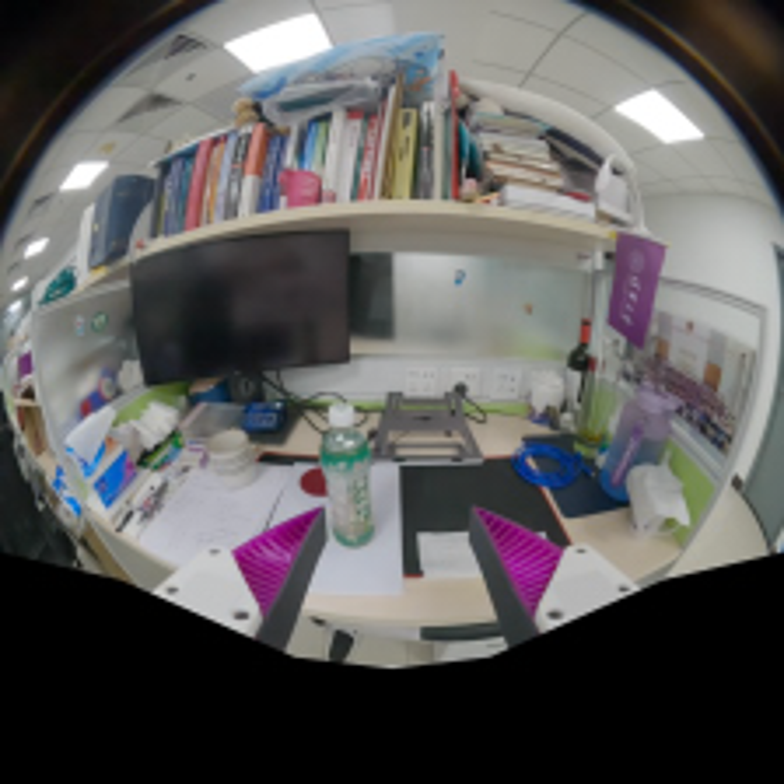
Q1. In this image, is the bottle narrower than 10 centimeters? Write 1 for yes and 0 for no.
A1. 1

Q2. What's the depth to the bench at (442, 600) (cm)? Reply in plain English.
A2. 32.1 centimeters, roughly.

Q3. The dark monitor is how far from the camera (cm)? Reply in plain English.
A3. About 61.1 centimeters from the camera.

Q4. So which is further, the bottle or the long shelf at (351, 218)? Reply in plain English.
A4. It would be the long shelf.

